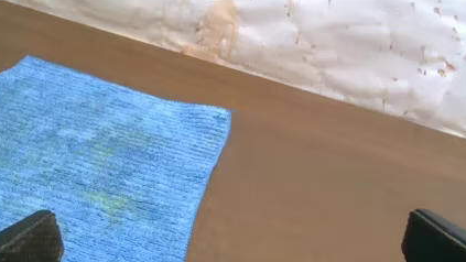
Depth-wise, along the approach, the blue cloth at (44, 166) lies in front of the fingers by 18.5 centimeters.
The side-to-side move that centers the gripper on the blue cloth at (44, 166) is 17.8 centimeters to the left.
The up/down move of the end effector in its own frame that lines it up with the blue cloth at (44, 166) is 12.7 centimeters down.
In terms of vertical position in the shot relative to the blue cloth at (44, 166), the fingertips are further down.
